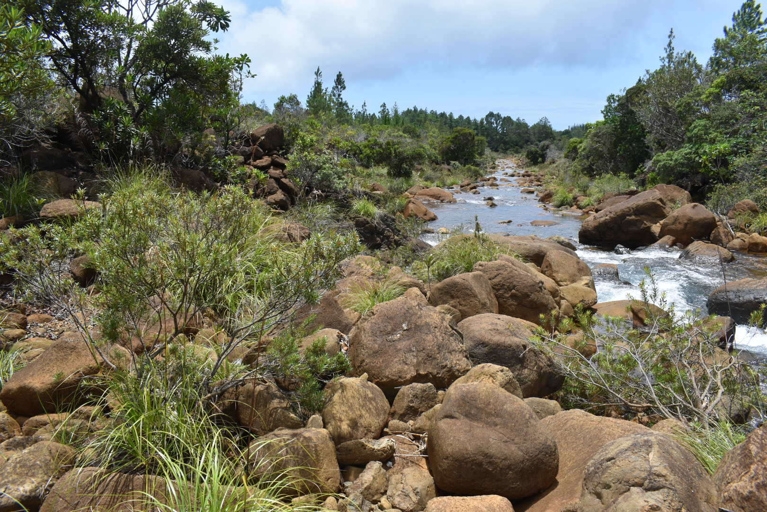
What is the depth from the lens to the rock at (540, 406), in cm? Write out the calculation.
Edges: (523, 398), (562, 409)
Actual span parallel to the image plane ≈ 37.6 cm
Apparent span = sqrt((562 - 523)^2 + (409 - 398)^2) = 41 px
Focal length ≈ 480 px
Distance from the camera = focal length * actual span / apparent span = 480 * 37.6 / 41 = 440.2 cm
